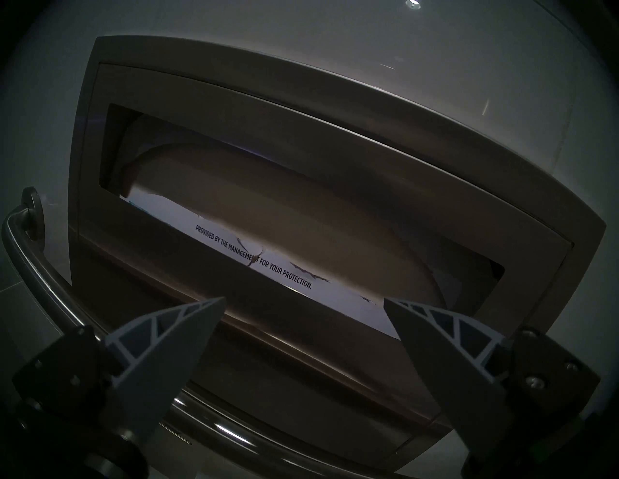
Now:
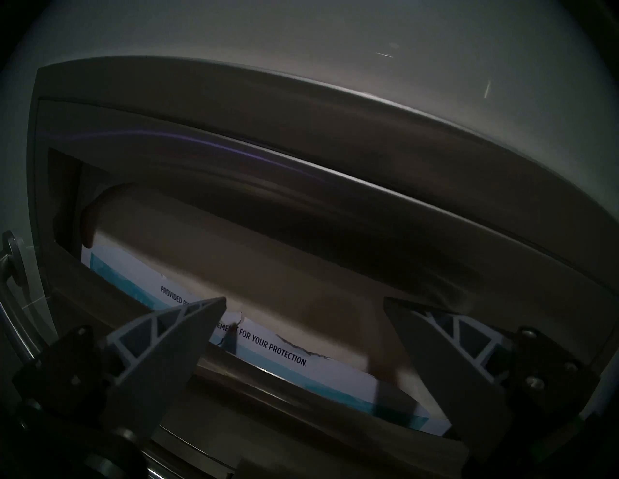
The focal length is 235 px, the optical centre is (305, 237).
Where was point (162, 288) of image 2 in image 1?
[197, 227]
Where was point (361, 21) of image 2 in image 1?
[369, 41]
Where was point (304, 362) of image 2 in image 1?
[309, 285]
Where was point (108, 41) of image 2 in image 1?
[178, 26]
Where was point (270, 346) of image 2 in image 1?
[283, 272]
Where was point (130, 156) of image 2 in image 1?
[195, 114]
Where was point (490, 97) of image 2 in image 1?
[446, 91]
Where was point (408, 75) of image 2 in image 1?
[395, 76]
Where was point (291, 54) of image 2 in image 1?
[323, 57]
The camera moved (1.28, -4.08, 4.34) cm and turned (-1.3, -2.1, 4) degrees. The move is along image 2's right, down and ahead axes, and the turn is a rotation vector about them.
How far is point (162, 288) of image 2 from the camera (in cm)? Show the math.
Match in image 1: (197, 227)
Lens distortion: too large to triangulate
Estimated depth: about 14.6 cm
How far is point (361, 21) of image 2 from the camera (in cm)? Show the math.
Match in image 1: (369, 41)
Lens distortion: too large to triangulate
Estimated depth: about 7.0 cm
